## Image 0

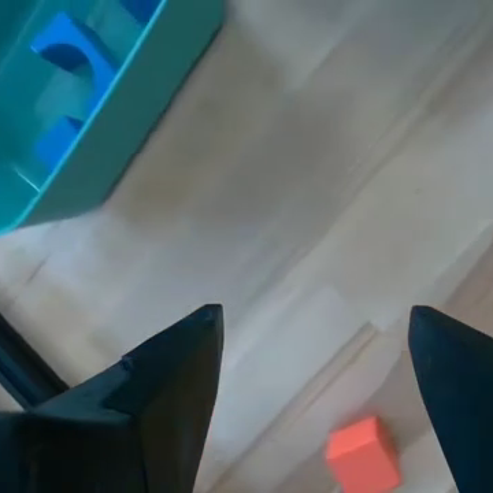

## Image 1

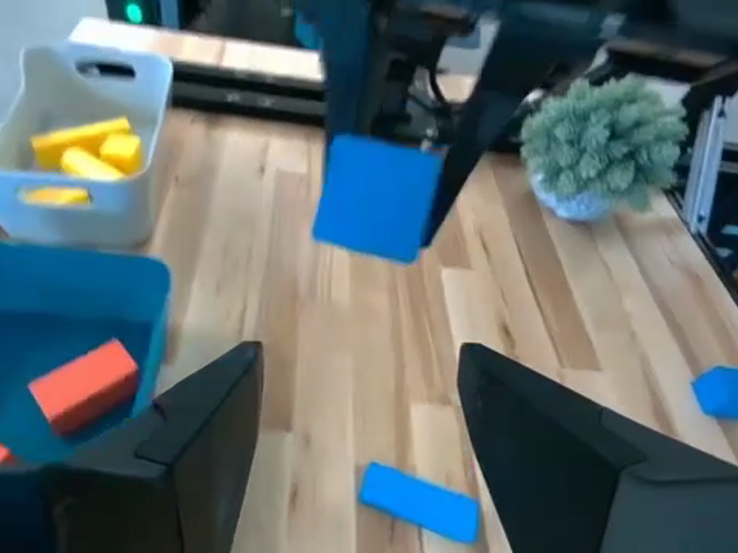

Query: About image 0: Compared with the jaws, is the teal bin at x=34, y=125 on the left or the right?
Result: left
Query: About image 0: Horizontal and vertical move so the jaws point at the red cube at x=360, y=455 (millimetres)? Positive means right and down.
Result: [+31, +129]
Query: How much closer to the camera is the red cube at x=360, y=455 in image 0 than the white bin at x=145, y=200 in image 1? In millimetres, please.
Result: 166
